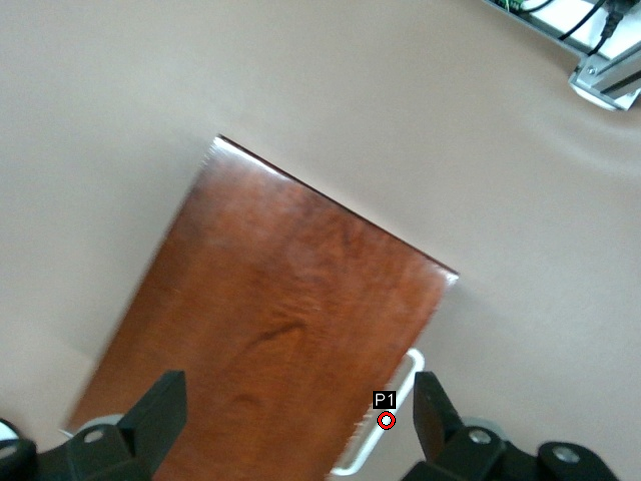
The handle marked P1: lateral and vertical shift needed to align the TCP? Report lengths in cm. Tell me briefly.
The offset is 7.9 cm right and 15.4 cm down.
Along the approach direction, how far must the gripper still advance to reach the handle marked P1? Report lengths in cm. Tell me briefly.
Approximately 24.9 cm.
